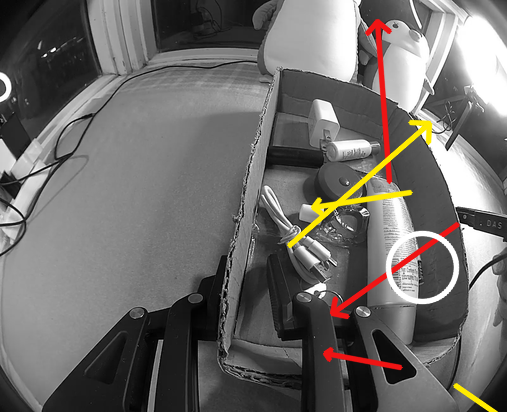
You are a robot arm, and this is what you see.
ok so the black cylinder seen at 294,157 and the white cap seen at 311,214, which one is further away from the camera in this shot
the black cylinder
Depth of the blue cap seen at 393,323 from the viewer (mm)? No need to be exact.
80 millimeters
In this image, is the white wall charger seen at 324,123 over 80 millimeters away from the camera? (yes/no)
yes
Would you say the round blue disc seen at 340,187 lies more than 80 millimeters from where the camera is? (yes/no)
yes
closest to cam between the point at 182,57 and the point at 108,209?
the point at 108,209
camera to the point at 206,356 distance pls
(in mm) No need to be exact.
101 millimeters
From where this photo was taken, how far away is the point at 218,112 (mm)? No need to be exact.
221 millimeters
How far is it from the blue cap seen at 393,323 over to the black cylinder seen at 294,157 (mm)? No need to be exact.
151 millimeters
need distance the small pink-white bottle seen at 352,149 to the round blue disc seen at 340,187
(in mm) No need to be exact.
49 millimeters
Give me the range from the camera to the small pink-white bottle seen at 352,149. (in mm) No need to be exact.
166 millimeters
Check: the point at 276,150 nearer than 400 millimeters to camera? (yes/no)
yes
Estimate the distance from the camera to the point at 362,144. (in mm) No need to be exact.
170 millimeters
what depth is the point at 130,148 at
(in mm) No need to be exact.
187 millimeters
